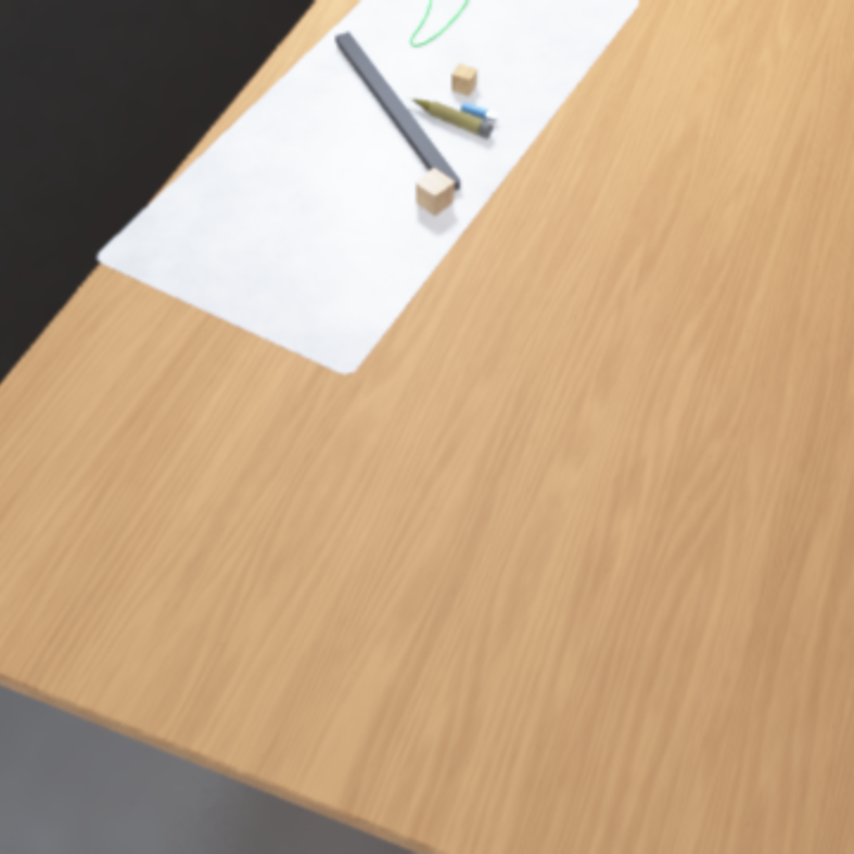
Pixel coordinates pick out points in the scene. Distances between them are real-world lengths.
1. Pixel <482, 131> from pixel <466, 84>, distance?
7.5 centimeters.
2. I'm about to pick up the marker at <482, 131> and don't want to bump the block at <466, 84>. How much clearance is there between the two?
3.5 centimeters.
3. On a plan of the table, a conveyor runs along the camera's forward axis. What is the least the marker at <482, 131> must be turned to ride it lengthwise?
57 degrees.
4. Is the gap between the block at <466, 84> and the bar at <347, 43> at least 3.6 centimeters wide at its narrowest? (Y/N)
Y.
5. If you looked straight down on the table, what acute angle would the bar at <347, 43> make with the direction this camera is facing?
26 degrees.
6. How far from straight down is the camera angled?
34 degrees.
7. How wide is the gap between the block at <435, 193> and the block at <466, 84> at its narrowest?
15.1 centimeters.
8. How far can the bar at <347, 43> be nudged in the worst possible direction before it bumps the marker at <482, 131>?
0.9 centimeters.
